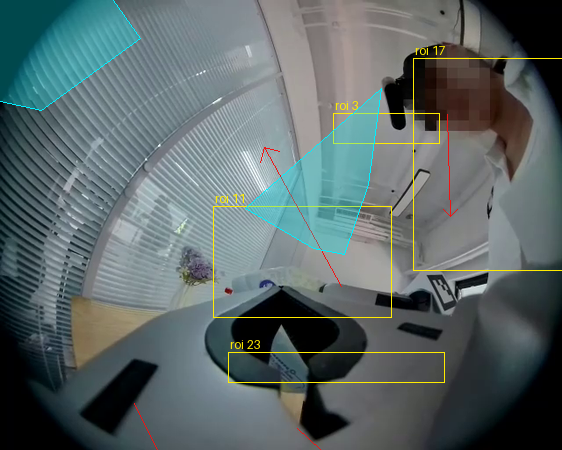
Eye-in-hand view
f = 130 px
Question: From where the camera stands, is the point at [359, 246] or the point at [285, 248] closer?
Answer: the point at [285, 248]

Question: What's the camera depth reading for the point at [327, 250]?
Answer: 352 centimeters

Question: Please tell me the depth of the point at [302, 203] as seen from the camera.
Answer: 214 centimeters

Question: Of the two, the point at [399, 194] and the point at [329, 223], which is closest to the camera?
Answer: the point at [399, 194]

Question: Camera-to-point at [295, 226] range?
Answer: 204 centimeters

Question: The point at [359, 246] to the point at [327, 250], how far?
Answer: 94 centimeters

